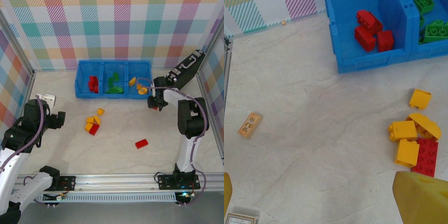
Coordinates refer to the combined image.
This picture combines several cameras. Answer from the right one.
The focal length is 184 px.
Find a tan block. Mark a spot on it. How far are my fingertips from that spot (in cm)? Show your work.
Where the fingertips would meet: at (311, 181), depth ≈ 9.3 cm
Tan block: at (250, 124), depth ≈ 43.1 cm
Ahead = object depth - fingertip depth = 43.1 - 9.3 = 33.8 cm
Right of the fingertips ≈ -14.1 cm
Down from the fingertips ≈ -0.7 cm
Total distance = sqrt(ahead^2 + right^2 + down^2) = sqrt(33.8^2 + (-14.1)^2 + (-0.7)^2) = 36.6 cm
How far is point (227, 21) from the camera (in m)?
0.587
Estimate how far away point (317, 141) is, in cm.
39.4
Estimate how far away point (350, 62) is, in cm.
39.4
